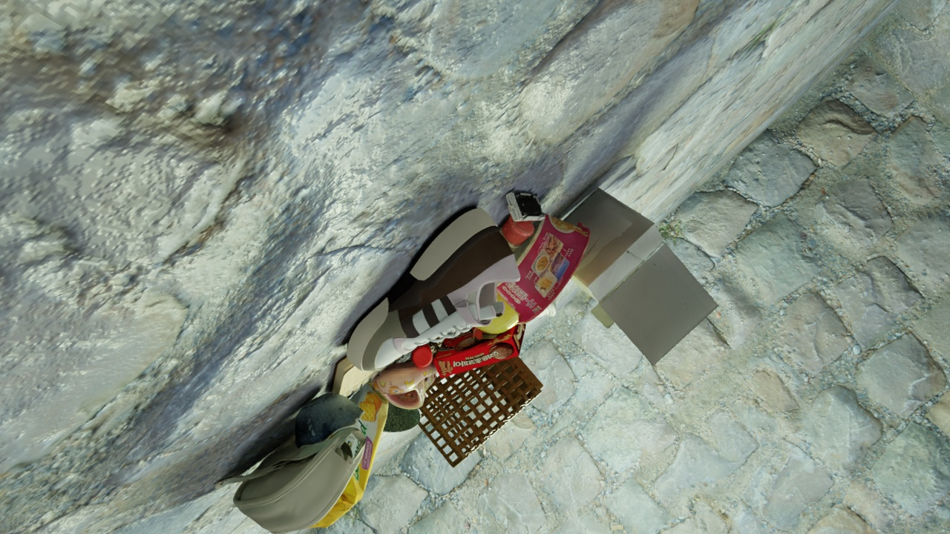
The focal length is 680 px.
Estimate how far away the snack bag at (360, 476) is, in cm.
118.2
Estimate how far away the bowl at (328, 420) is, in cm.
101.8
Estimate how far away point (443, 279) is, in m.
0.810
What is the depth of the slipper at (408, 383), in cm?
121.5
